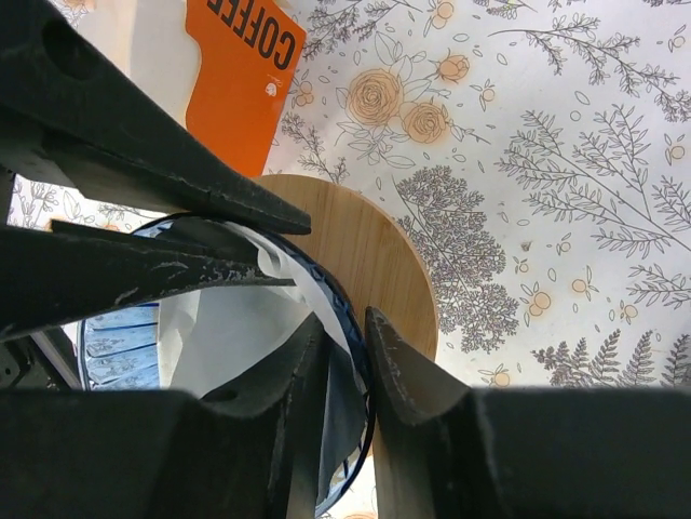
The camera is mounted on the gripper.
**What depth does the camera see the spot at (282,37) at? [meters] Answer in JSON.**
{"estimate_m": 0.286}

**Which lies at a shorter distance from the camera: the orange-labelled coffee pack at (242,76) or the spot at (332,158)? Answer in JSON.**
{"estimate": "orange-labelled coffee pack at (242,76)"}

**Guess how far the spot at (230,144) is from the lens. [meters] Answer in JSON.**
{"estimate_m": 0.278}

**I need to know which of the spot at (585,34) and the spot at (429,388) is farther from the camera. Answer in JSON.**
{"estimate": "spot at (585,34)"}

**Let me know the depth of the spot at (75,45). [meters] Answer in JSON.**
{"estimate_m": 0.066}

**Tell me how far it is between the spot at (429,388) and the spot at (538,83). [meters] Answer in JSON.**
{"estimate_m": 0.258}

